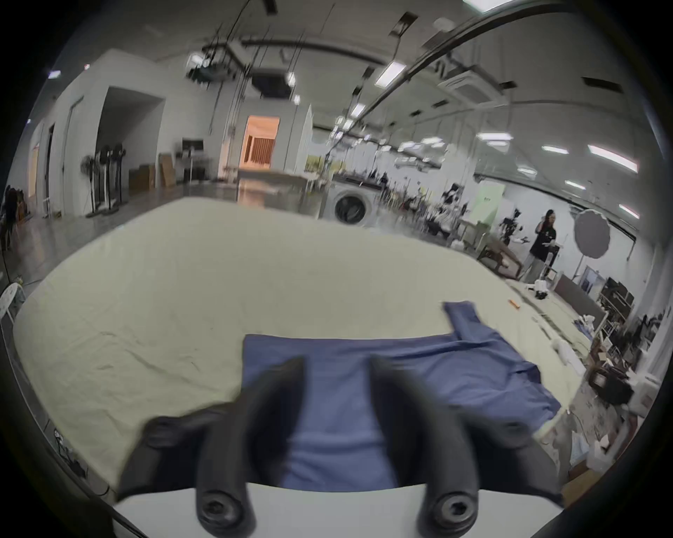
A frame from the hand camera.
- distance camera the surface at column 201, row 399
Round it. Reply in plain English.
- Roughly 7 inches from the viewpoint.
- What's the camera's distance to the surface at column 419, row 301? Round it. Reply in plain English.
- Around 21 inches.
- Say which is more distant from the camera: the surface at column 208, row 136 or the surface at column 372, row 282. Reply in plain English.
- It would be the surface at column 208, row 136.
- Find the depth of the surface at column 297, row 105. Round it. Reply in plain English.
- Looks like 198 inches.
- Which one is farther, camera-wise: the surface at column 257, row 324 or the surface at column 291, row 125? Reply in plain English.
- The more distant is the surface at column 291, row 125.
